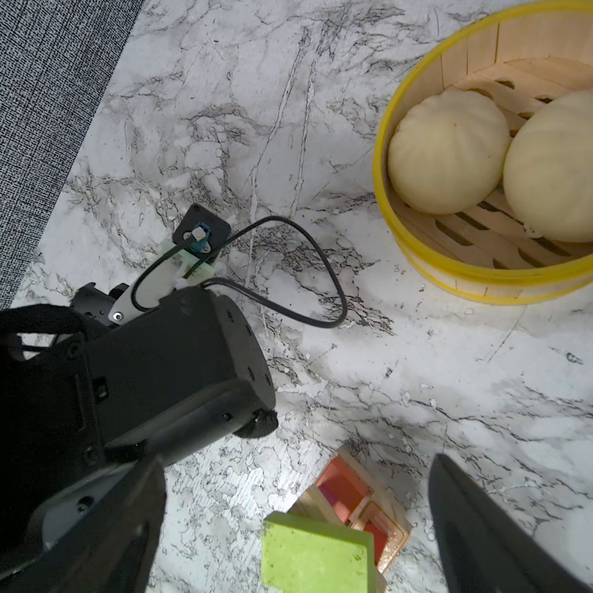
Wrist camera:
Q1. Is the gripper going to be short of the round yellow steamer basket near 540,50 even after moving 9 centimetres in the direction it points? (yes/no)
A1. Yes

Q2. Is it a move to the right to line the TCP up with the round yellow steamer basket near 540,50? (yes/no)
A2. Yes

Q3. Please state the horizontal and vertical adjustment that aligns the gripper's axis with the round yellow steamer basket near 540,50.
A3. 16.3 centimetres to the right, 11.8 centimetres up

